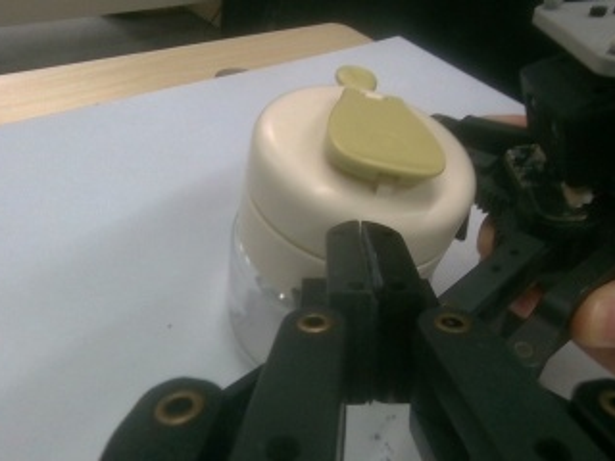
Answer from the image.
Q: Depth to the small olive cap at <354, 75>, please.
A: About 7.0 inches.
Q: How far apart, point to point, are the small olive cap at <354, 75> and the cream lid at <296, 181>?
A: About 3.2 inches.
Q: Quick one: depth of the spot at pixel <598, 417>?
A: About 2.1 inches.
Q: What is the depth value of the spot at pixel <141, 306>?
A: About 8.3 inches.
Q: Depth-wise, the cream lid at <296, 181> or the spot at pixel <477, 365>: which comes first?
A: The spot at pixel <477, 365>.
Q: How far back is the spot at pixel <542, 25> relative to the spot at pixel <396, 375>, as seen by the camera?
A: About 1.9 inches.
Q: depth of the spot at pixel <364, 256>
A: About 3.5 inches.
